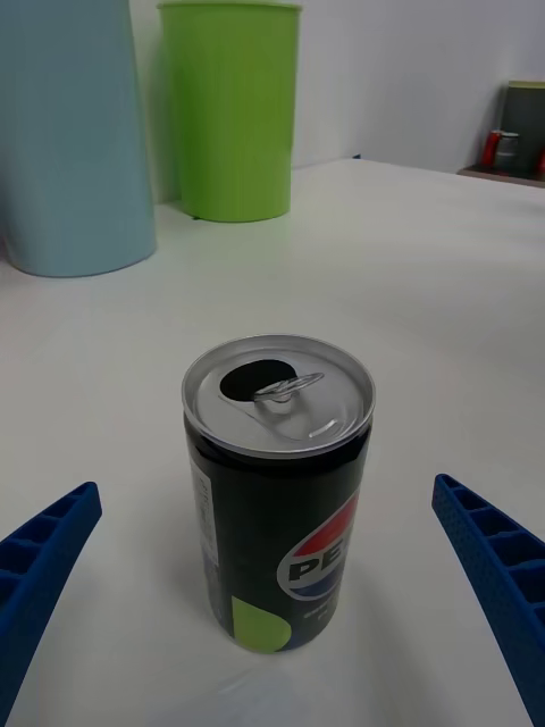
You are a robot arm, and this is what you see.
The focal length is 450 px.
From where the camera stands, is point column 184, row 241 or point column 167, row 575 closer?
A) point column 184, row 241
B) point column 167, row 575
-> B) point column 167, row 575
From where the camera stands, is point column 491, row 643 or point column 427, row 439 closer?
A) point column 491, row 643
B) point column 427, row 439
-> A) point column 491, row 643
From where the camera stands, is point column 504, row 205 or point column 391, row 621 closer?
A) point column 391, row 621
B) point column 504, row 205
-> A) point column 391, row 621
